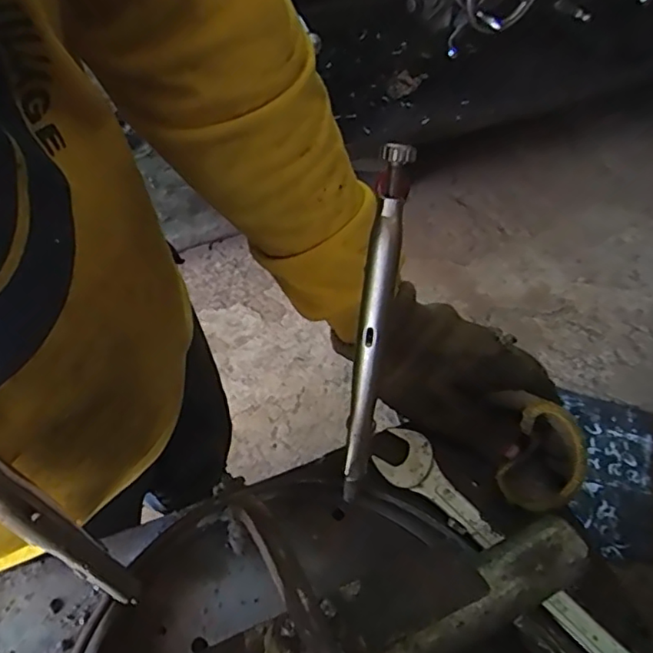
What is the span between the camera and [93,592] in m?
0.293

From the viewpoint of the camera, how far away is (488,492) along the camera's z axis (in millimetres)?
350

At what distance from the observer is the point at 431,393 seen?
351 mm

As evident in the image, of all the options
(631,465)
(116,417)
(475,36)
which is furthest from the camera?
(475,36)

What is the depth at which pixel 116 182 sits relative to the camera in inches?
11.23

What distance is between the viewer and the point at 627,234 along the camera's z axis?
5.682ft

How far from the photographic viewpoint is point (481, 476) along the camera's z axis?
1.163 feet

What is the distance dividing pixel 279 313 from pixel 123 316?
1237mm

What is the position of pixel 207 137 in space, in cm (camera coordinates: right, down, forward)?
(-6.1, -9.7, 29.6)

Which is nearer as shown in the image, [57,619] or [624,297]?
[57,619]

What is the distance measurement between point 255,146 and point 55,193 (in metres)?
0.106

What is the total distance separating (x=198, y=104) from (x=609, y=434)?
4.295 ft

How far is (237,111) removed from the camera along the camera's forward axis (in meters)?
0.290

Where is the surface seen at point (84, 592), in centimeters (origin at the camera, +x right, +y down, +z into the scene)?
(-12.3, 13.6, 29.3)

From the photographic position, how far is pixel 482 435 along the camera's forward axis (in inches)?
13.72

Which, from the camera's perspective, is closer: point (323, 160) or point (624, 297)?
point (323, 160)

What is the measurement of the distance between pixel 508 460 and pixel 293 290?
16.9 cm

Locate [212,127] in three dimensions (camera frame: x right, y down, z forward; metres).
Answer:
(-0.058, -0.101, 0.292)

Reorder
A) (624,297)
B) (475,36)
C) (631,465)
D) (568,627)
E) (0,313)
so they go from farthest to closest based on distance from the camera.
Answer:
(475,36), (624,297), (631,465), (568,627), (0,313)

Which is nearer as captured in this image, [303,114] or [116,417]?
[116,417]

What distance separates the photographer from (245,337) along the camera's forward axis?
1446mm

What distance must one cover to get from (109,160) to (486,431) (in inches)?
10.13

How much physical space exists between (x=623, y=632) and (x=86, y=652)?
27.3 cm
